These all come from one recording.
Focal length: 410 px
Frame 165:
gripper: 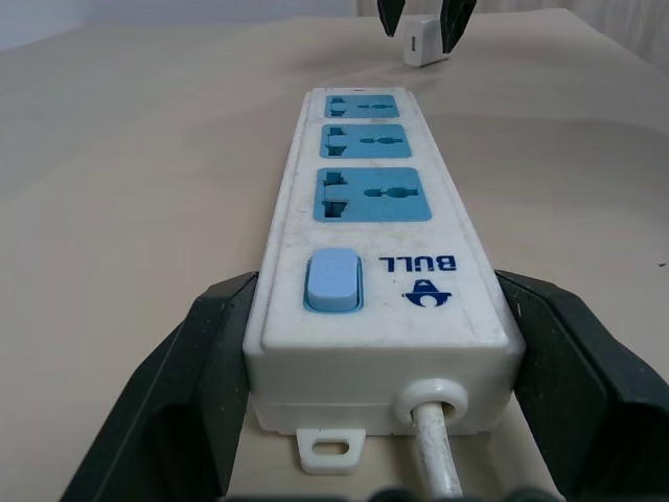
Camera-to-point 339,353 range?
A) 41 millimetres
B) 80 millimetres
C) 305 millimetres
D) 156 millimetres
B) 80 millimetres
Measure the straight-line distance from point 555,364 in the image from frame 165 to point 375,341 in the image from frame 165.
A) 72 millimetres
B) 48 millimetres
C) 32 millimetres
C) 32 millimetres
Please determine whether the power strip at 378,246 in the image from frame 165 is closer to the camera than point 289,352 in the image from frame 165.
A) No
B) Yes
A) No
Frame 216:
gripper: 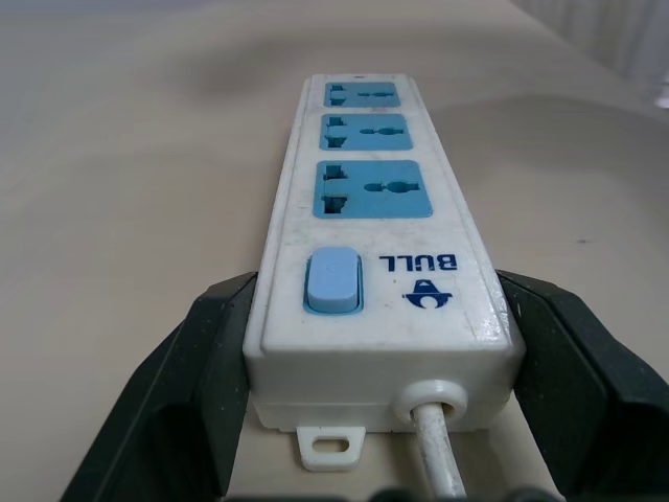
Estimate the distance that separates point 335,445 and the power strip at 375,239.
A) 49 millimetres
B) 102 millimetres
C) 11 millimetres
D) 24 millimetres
A) 49 millimetres
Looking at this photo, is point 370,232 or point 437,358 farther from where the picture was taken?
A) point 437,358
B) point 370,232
B) point 370,232
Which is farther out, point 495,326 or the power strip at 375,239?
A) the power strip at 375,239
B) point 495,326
A) the power strip at 375,239
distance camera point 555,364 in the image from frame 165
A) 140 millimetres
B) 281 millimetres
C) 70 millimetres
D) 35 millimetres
C) 70 millimetres
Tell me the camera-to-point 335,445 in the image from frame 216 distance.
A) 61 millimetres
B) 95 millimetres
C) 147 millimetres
B) 95 millimetres
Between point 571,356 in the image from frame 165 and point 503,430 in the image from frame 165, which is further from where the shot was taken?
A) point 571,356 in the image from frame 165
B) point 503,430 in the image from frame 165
B) point 503,430 in the image from frame 165
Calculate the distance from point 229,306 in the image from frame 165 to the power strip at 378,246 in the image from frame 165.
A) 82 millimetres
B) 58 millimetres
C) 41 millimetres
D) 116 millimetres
C) 41 millimetres
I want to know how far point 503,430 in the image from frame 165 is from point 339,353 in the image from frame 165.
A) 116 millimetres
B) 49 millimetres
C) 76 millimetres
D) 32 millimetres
B) 49 millimetres
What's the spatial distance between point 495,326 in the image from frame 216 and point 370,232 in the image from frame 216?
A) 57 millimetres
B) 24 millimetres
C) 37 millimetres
C) 37 millimetres
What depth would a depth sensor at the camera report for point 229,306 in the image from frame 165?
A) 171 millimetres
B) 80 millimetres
B) 80 millimetres
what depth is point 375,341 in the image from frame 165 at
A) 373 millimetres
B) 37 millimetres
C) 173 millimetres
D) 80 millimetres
D) 80 millimetres
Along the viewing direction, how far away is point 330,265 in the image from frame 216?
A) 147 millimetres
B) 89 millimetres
B) 89 millimetres
